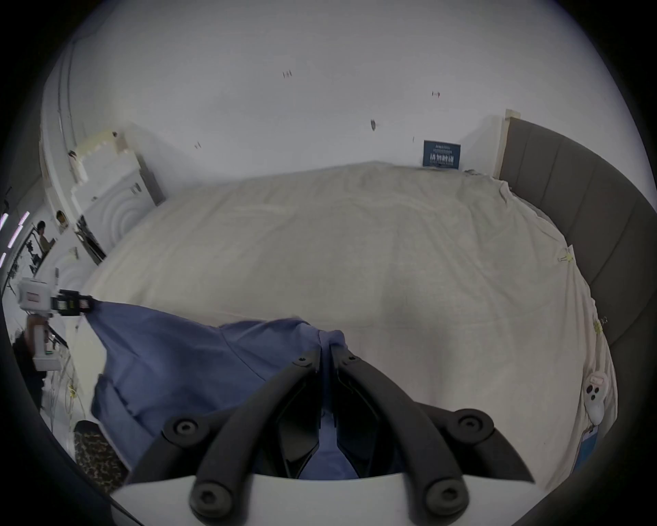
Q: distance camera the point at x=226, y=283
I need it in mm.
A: 363 mm.
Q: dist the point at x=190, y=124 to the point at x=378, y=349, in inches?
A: It's about 53.2 in.
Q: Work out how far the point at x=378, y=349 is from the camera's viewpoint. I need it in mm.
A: 238 mm from the camera.
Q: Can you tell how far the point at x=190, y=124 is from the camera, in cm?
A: Close to 73.2 cm.
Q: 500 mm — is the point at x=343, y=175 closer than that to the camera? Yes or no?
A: no
